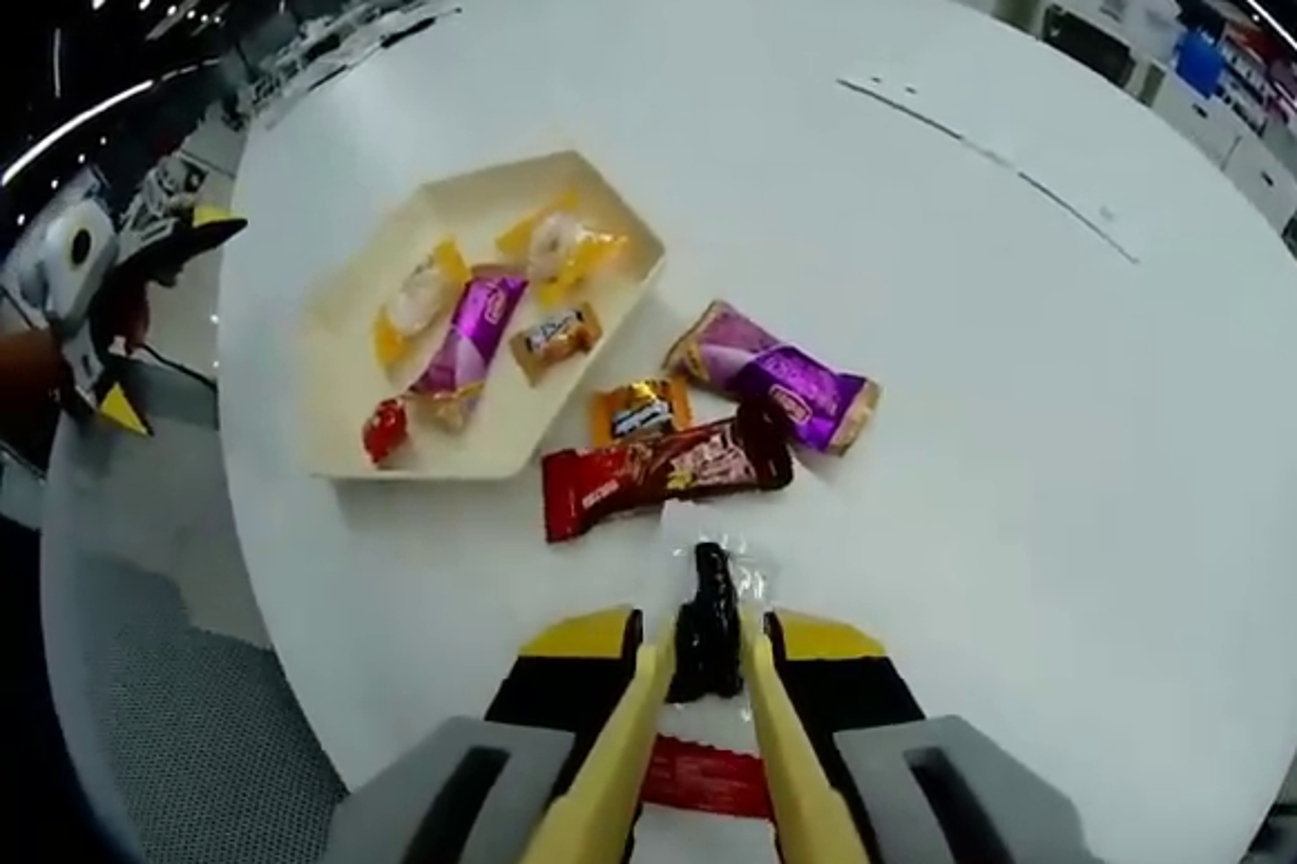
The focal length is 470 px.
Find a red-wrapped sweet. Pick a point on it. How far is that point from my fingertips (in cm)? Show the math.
Where the fingertips would meet: at (745, 596), depth ≈ 12.8 cm
Red-wrapped sweet: at (737, 454), depth ≈ 17.6 cm
Ahead = object depth − fingertip depth = 17.6 − 12.8 = 4.8 cm
Right of the fingertips ≈ 0.1 cm
Down from the fingertips ≈ -3.7 cm
Distance = √(ahead² + right² + down²) = √(4.8² + 0.1² + (-3.7)²) = 6.1 cm
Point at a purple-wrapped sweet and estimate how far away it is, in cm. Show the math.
Position in the image: (726, 353)
Edges: (687, 331), (862, 425)
Apparent size = √((862 − 687)² + (425 − 331)²) = 199 px
Actual size ≈ 8.3 cm
Depth = focal length × actual size ÷ apparent size = 470 × 8.3 ÷ 199 = 19.6 cm
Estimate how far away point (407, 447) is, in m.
0.192
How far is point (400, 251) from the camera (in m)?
0.244
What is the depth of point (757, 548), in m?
0.170
